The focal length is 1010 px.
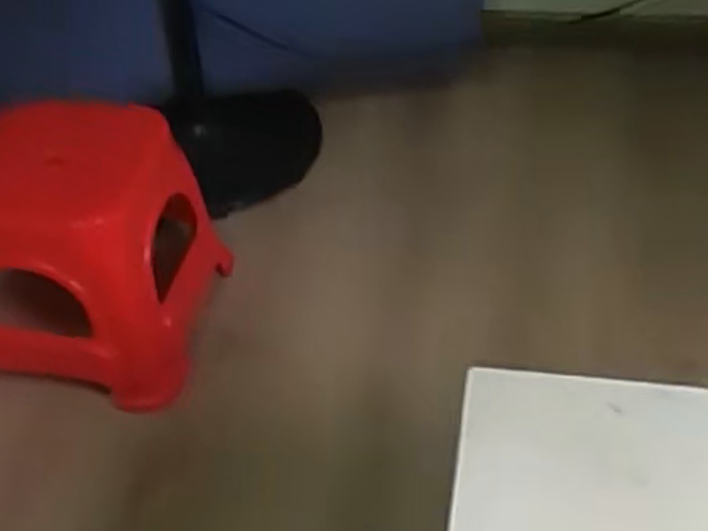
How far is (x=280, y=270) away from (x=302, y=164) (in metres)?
0.198

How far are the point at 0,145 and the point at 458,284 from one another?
64.0cm

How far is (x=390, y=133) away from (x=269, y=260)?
0.921ft

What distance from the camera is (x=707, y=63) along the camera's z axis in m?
1.604

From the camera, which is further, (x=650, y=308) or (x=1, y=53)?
(x=1, y=53)

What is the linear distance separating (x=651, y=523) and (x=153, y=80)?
1170mm

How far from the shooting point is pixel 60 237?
1.063 m

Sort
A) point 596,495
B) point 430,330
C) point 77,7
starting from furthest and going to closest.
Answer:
point 77,7
point 430,330
point 596,495

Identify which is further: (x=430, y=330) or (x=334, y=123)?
(x=334, y=123)

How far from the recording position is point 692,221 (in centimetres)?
144.5

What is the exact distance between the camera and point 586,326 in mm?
1393

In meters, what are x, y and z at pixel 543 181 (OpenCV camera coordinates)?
(0.278, -0.123, 1.493)

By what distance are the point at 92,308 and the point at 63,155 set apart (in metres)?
0.184

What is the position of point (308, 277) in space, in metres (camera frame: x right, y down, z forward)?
(-0.064, 0.017, 1.400)

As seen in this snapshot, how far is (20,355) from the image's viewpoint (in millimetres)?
1165

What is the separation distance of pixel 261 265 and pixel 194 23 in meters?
0.357

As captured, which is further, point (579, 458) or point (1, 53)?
point (1, 53)

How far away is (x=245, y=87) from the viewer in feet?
4.933

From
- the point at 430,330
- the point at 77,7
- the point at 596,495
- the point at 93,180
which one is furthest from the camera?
the point at 77,7

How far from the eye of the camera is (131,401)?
119.0 centimetres

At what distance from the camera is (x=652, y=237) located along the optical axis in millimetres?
1447

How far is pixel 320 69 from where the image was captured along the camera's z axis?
1.466 metres

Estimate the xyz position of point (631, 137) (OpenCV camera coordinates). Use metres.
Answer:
(0.411, -0.189, 1.512)
